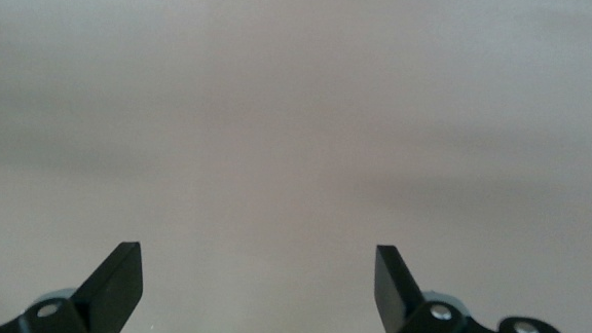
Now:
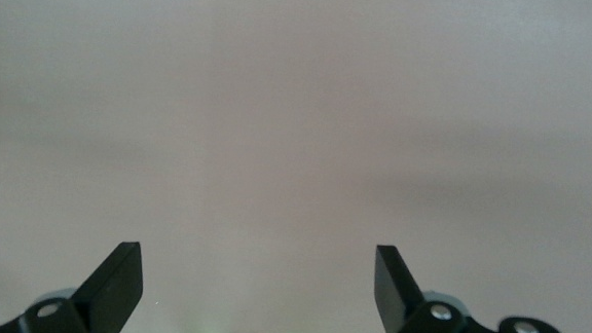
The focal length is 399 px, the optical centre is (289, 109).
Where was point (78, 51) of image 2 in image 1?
[72, 76]
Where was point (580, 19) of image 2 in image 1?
[571, 39]
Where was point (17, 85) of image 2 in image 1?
[11, 110]
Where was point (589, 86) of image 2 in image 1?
[582, 106]
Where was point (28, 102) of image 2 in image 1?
[22, 126]
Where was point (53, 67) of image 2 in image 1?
[47, 91]
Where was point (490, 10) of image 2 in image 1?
[483, 32]
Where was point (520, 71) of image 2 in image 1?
[513, 92]
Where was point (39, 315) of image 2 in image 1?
on the gripper
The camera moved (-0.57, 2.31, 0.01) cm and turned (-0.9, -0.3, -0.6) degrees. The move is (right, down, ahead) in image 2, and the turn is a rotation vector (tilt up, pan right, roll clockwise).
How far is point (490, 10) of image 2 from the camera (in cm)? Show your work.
Same point in image 1: (483, 32)
Lens distortion: small
Without the rotation = (483, 32) rotated by (0.9, 0.3, 0.6) degrees = (487, 27)
Disparity in y = 27 - 10 = 17 px
Pixels from centre = 27 - 109 = -82 px
Depth = (focal length * move down - pixels from centre * move ahead) / disparity = (399 * 2.31 - (-82) * 0.01) / 17 = (921.69 - (-0.82)) / 17 = 922.51 / 17 = 54.3 cm
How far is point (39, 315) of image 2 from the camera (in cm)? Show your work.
Same point in image 1: it moves with the camera, so can't triangulate
Depth by eye ~ 10.5 cm
